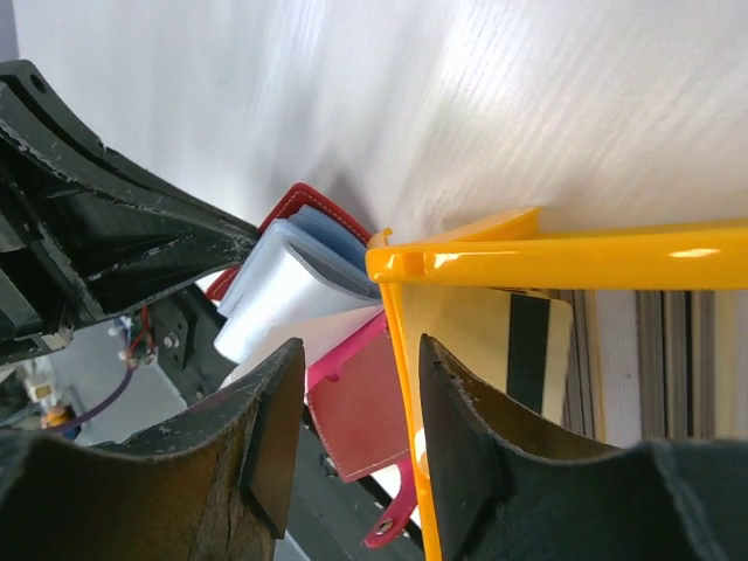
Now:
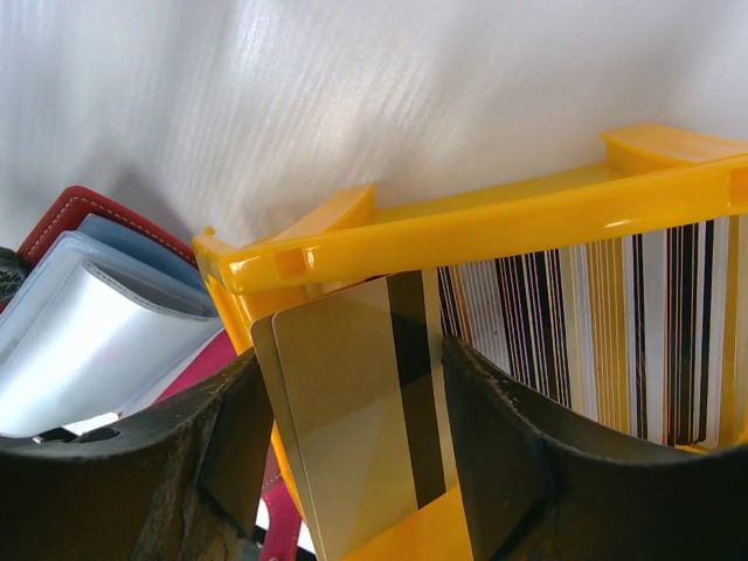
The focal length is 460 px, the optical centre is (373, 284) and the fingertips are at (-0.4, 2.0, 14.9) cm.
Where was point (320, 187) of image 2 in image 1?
[493, 204]
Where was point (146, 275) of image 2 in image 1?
[327, 257]
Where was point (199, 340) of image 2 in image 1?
[363, 319]
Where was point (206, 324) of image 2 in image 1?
[368, 303]
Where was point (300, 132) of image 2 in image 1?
[482, 156]
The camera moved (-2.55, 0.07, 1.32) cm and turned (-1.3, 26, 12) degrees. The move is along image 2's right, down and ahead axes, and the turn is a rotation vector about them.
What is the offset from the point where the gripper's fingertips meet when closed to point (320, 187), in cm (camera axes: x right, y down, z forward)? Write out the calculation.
Match in image 1: (493, 204)
Lens distortion: small
Without the rotation = (493, 204) rotated by (1.3, -26, -12) degrees = (261, 192)
Disparity in x = 261 - 320 = -59 px
Pixels from centre = 261 - 373 = -112 px
Depth = (focal length · move right - pixels from centre · move ahead) / disparity = (460 · (-2.55) - (-112) · 1.32) / (-59) = (-1173 - (-147.84)) / (-59) = -1025.16 / (-59) = 17.4 cm
Right of the camera = (x - centre x) · depth / focal length = (320 - 373) · 17.4 / 460 = -2.0 cm
Down from the camera = (y - centre y) · depth / focal length = (187 - 284) · 17.4 / 460 = -3.7 cm
Offset = (right, down, depth) - fingertips = (-2.0, -3.7, 17.4) - (-0.4, 2.0, 14.9) = (-1.6, -5.7, 2.5) cm
Would closing now pinch that exact spot? no
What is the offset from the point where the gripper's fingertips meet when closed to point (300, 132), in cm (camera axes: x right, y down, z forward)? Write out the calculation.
Match in image 1: (482, 156)
Lens distortion: small
Without the rotation = (482, 156) rotated by (1.3, -26, -12) degrees = (240, 145)
Disparity in x = 240 - 300 = -60 px
Pixels from centre = 240 - 373 = -133 px
Depth = (focal length · move right - pixels from centre · move ahead) / disparity = (460 · (-2.55) - (-133) · 1.32) / (-60) = (-1173 - (-175.56)) / (-60) = -997.44 / (-60) = 16.6 cm
Right of the camera = (x - centre x) · depth / focal length = (300 - 373) · 16.6 / 460 = -2.6 cm
Down from the camera = (y - centre y) · depth / focal length = (132 - 284) · 16.6 / 460 = -5.5 cm
Offset = (right, down, depth) - fingertips = (-2.6, -5.5, 16.6) - (-0.4, 2.0, 14.9) = (-2.2, -7.5, 1.7) cm
Would closing now pinch that exact spot? no
